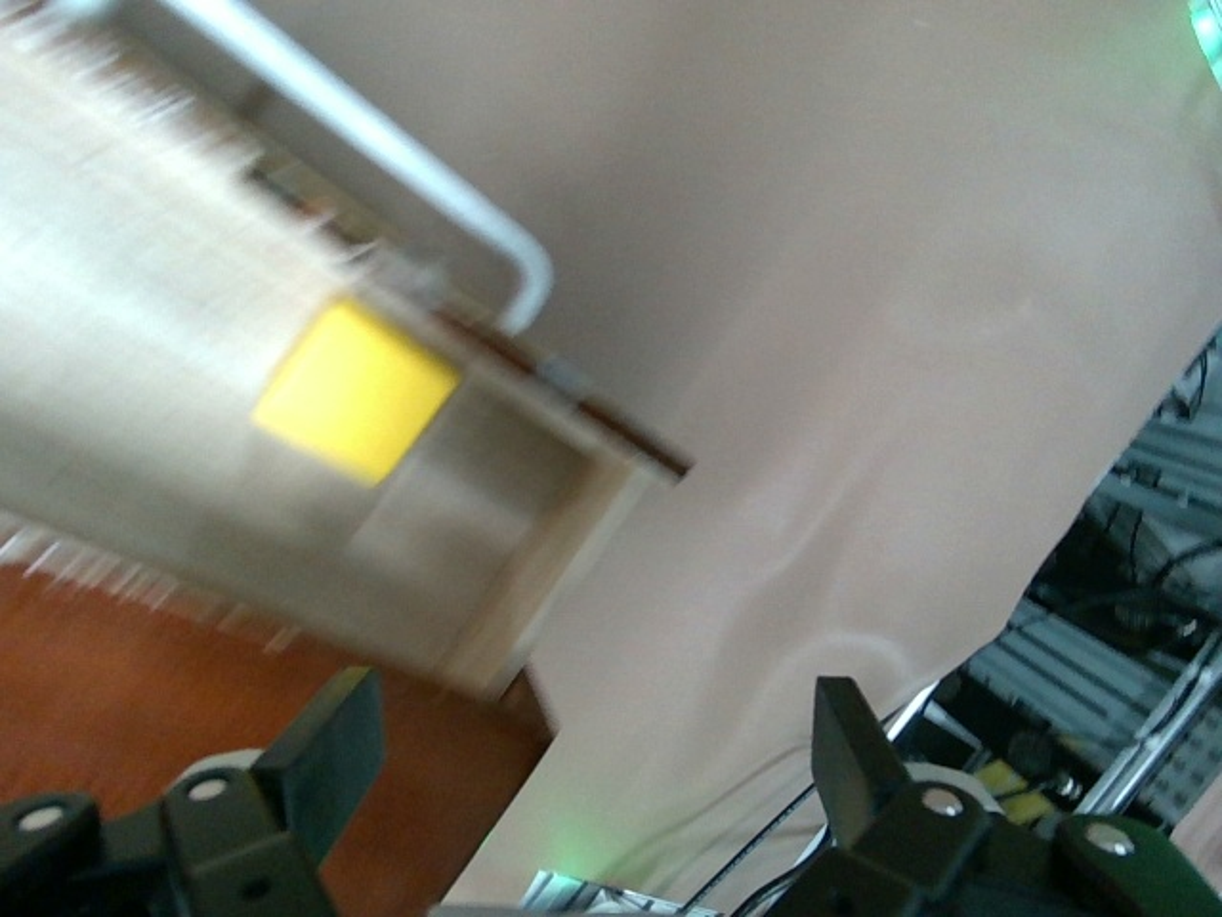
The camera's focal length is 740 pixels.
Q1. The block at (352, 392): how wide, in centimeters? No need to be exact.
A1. The real width of the block at (352, 392) is roughly 5 cm.

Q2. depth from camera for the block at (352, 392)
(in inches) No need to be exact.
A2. The block at (352, 392) has a depth from the camera of 11 in.

